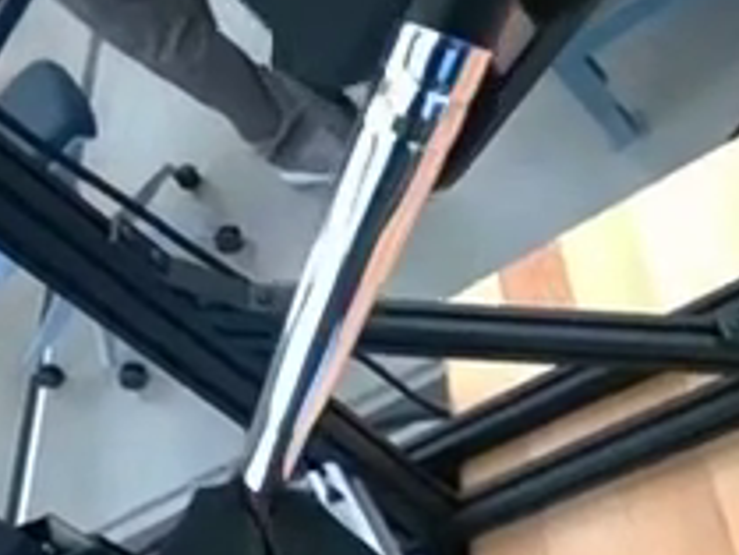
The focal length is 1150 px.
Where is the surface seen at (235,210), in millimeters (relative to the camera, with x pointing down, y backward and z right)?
(-165, -2834, -338)

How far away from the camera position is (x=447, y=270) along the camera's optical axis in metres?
2.178

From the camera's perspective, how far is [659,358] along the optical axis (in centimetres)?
58.1

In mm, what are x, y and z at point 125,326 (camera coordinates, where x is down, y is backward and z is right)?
(24, -544, -118)

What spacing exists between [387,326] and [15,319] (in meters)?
2.971

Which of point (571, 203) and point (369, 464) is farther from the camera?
point (571, 203)

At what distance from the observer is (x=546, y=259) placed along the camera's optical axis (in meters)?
0.778

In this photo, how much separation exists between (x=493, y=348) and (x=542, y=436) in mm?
131

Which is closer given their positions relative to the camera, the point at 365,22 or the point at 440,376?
the point at 365,22

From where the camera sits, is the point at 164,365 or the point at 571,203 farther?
the point at 571,203

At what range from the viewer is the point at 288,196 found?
8.911 ft

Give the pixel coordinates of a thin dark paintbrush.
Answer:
(355, 249)

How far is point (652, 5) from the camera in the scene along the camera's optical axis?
190.8 centimetres

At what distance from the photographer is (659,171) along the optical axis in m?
1.951

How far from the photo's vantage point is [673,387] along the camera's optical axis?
0.647 metres

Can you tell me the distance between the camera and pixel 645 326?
57.8 cm

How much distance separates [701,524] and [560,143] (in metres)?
1.622

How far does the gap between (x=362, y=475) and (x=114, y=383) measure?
2238 millimetres
